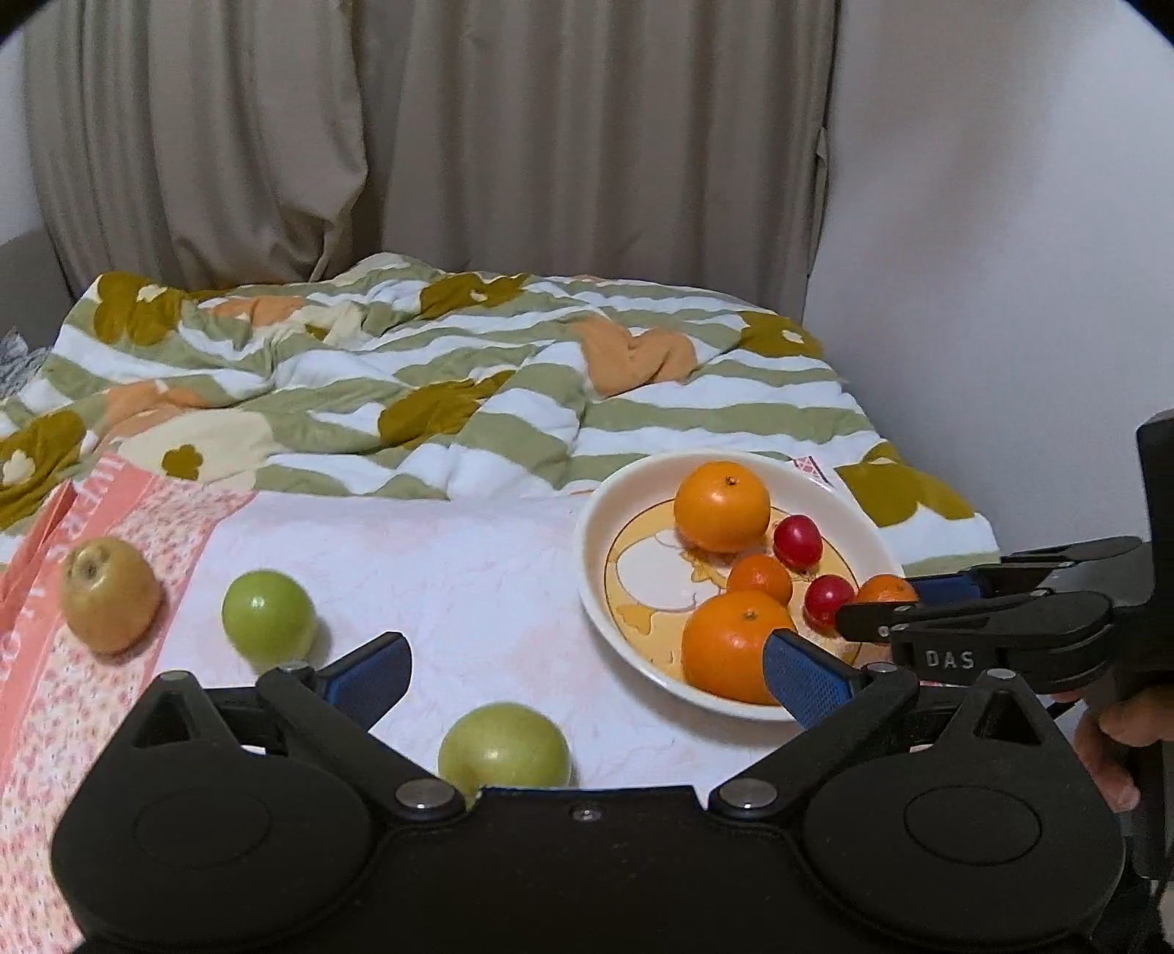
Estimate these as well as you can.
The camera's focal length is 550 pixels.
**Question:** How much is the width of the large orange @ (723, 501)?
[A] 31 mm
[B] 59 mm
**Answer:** [B]

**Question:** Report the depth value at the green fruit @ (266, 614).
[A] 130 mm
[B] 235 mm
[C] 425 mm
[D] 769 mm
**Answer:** [B]

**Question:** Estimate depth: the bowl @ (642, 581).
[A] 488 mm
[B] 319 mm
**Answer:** [B]

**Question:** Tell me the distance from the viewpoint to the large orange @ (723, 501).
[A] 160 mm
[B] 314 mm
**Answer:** [B]

